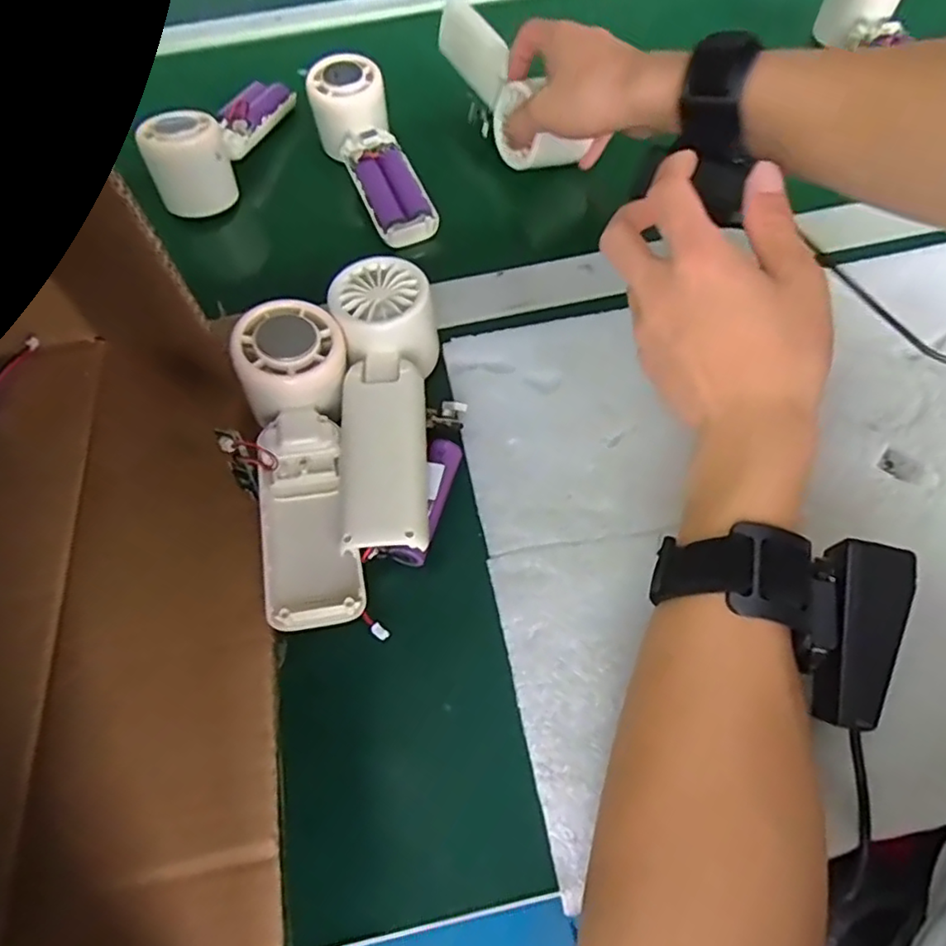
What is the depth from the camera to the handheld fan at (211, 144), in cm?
47.5
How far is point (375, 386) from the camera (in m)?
0.296
